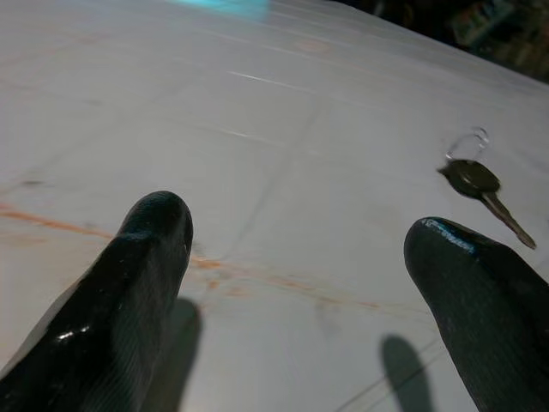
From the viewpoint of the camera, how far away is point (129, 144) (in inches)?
8.03

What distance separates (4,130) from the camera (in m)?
0.19

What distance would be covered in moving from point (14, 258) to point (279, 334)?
0.11 metres

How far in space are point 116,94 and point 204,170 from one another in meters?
0.11

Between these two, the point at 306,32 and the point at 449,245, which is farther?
the point at 306,32

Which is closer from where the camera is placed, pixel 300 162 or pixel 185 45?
pixel 300 162

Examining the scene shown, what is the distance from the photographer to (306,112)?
0.29 m

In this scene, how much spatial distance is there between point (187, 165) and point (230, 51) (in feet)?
0.72

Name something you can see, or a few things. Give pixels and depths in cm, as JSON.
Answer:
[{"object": "key", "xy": [476, 182], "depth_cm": 23.4}]

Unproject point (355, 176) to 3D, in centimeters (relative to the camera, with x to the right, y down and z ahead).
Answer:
(5.0, -1.9, 22.5)

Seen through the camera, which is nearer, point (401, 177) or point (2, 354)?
point (2, 354)

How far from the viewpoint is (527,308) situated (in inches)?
2.40

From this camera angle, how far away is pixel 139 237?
7.5cm

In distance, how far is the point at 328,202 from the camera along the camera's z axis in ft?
0.65

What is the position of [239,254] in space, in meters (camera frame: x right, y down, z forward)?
(-0.017, 0.022, 0.156)

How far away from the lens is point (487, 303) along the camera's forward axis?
0.226 ft

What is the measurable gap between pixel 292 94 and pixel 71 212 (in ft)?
0.70

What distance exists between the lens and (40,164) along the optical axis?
177 millimetres
